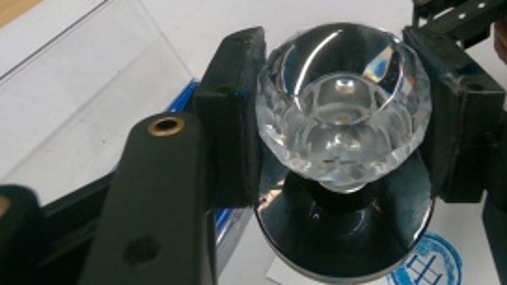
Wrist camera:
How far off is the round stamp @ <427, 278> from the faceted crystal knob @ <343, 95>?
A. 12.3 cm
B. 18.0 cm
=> B
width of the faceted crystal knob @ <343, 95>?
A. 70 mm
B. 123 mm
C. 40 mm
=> C
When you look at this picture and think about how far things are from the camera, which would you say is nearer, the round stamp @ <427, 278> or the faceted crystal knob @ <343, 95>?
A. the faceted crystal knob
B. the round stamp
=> A
